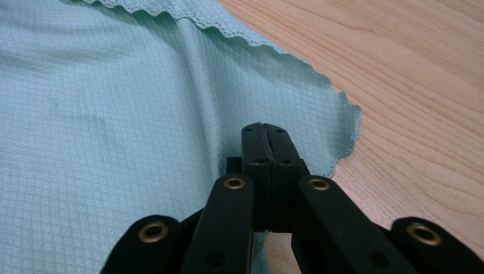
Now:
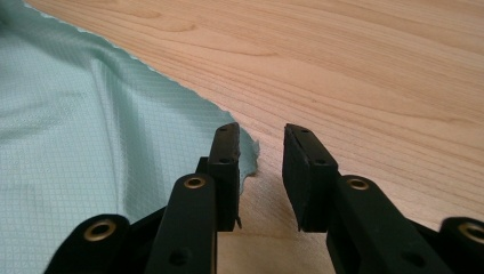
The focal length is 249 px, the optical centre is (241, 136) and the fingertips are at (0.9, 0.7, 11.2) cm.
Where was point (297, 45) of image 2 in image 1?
[394, 25]
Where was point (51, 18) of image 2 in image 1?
out of view
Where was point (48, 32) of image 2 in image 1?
out of view
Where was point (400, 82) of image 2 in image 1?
out of view
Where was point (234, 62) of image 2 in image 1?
[328, 29]
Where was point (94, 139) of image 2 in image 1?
[172, 81]
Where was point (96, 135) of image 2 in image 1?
[174, 76]
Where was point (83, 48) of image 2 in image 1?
out of view
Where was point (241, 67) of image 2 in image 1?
[335, 37]
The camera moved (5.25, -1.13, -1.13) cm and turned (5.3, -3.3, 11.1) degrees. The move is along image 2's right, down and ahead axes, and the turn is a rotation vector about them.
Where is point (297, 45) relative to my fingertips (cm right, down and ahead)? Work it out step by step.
In image 1: (394, 25)
Lens distortion: small
With the camera's turn undone = (394, 25) rotated by (-5.3, 3.3, -11.1) degrees = (385, 20)
Parallax in x = 385 − 297 = 88 px
Pixels from centre = 385 − 241 = 144 px
Depth = (focal length × move right − pixels from centre × move ahead) ÷ parallax = (249 × 5.25 − 144 × (-1.13)) ÷ 88 = (1307.25 − (-162.72)) ÷ 88 = 1469.97 ÷ 88 = 16.7 cm
Right of the camera = (x − centre x) × depth ÷ focal length = (297 − 241) × 16.7 ÷ 249 = 3.8 cm
Down from the camera = (y − centre y) × depth ÷ focal length = (45 − 136) × 16.7 ÷ 249 = -6.1 cm
Offset = (right, down, depth) − fingertips = (3.8, -6.1, 16.7) − (0.9, 0.7, 11.2) = (2.9, -6.8, 5.5) cm
If I closed now, would that point be between the fingertips? no
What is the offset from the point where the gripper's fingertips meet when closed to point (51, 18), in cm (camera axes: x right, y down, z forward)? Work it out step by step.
In image 1: out of view, so can't triangulate
Depth ≈ 17.8 cm
Right of the camera = (x − centre x) × depth ÷ focal length = (51 − 241) × 17.8 ÷ 249 = -13.6 cm
Down from the camera = (y − centre y) × depth ÷ focal length = (18 − 136) × 17.8 ÷ 249 = -8.4 cm
Offset = (right, down, depth) − fingertips = (-13.6, -8.4, 17.8) − (0.9, 0.7, 11.2) = (-14.5, -9.1, 6.6) cm
If I closed now, would that point be between the fingertips? no
